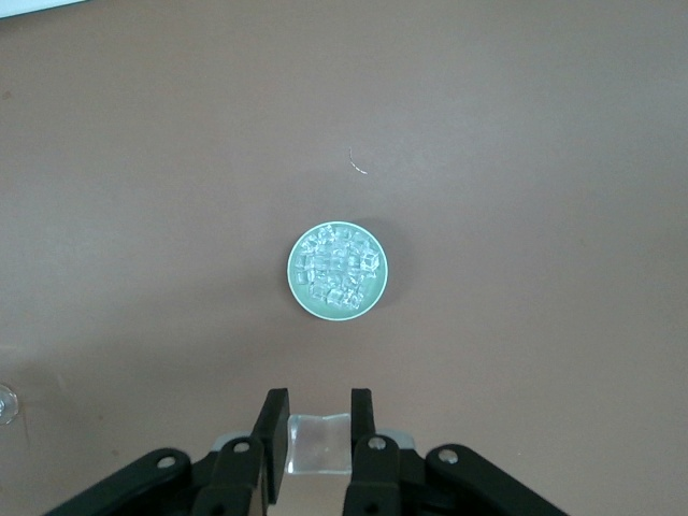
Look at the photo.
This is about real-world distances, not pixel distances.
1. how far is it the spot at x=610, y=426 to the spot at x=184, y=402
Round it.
roughly 66 centimeters
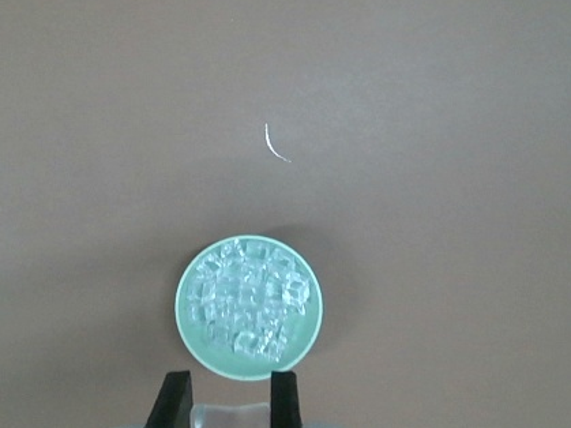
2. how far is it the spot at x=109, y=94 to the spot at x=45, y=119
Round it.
roughly 7 centimeters
